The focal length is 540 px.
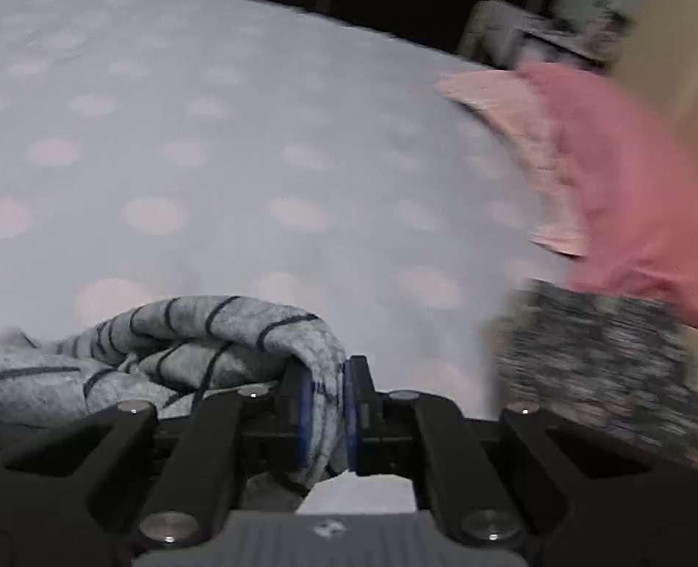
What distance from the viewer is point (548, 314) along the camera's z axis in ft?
1.66

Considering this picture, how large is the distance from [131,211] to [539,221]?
1.964ft

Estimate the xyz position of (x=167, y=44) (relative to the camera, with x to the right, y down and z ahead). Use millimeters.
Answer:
(-343, -448, 916)

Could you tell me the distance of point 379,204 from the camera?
2.355 ft

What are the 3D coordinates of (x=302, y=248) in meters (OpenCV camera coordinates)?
(-0.052, -0.039, 0.606)

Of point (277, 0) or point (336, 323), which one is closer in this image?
point (336, 323)

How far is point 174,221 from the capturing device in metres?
0.57

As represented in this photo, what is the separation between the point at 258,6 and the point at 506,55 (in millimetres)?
767

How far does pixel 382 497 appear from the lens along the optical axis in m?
0.40

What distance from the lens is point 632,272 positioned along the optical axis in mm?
695

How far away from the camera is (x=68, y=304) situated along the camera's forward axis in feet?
1.46

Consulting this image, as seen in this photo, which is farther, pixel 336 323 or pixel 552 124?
pixel 552 124

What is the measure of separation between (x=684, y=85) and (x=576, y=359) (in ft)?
3.38

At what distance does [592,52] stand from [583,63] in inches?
3.11

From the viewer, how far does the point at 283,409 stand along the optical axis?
0.10m

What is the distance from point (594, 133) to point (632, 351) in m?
0.53

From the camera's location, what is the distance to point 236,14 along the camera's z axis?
1.14 meters

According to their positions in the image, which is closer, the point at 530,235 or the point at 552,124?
the point at 530,235

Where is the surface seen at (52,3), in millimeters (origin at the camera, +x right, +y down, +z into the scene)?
(-654, -605, 951)

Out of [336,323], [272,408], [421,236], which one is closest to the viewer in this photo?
[272,408]

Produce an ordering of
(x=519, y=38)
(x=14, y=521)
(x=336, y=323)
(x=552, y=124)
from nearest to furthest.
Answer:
(x=14, y=521) → (x=336, y=323) → (x=552, y=124) → (x=519, y=38)

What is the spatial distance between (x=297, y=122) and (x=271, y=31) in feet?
1.45

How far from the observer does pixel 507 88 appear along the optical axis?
1.07 m
